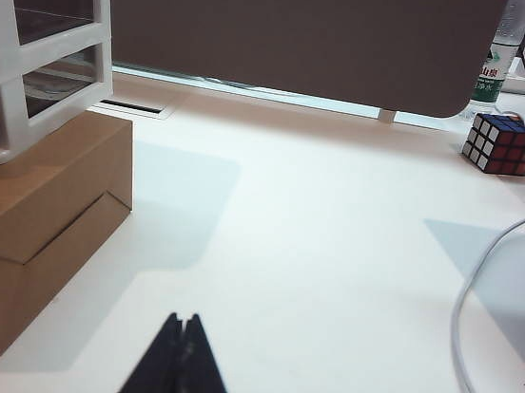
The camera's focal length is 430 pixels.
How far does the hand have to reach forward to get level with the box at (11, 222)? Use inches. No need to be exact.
5 in
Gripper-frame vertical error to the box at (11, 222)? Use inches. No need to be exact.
Down by 3 in
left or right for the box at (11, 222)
Left
